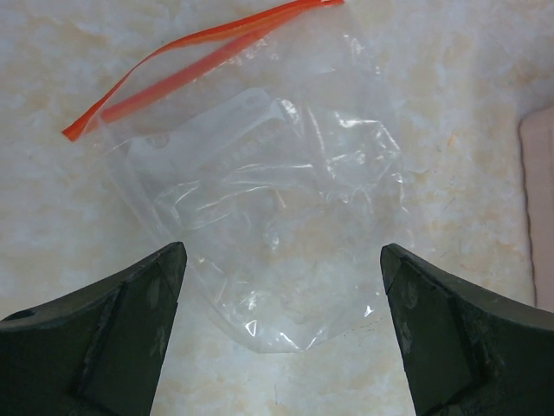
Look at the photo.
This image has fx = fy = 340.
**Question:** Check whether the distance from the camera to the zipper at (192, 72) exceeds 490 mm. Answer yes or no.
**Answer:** no

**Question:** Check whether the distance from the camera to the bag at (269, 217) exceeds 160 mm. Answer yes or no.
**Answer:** yes

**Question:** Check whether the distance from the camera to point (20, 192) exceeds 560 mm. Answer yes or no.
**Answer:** no

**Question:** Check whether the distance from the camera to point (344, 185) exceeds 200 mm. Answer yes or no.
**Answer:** yes

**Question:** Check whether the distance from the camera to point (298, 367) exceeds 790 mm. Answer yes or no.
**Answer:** no

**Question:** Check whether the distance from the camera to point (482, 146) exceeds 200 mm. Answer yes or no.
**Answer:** yes

